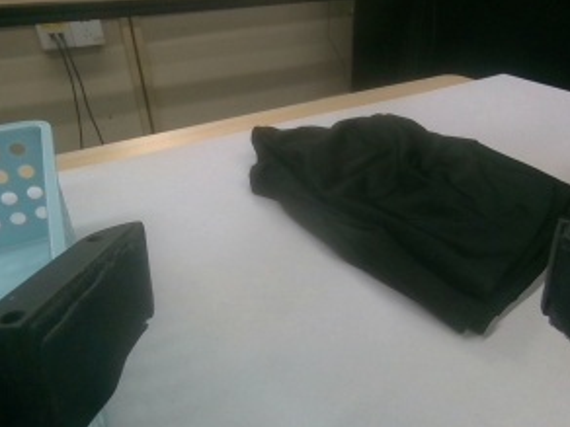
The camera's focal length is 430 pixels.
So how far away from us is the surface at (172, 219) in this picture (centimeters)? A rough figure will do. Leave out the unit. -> 33
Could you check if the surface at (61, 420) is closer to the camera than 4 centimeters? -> No.
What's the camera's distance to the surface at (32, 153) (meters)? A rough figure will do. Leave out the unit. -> 0.28
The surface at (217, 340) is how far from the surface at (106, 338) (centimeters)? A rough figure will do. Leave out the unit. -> 16
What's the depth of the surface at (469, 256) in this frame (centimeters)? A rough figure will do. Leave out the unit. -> 25
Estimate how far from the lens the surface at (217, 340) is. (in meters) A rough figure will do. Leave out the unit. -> 0.23
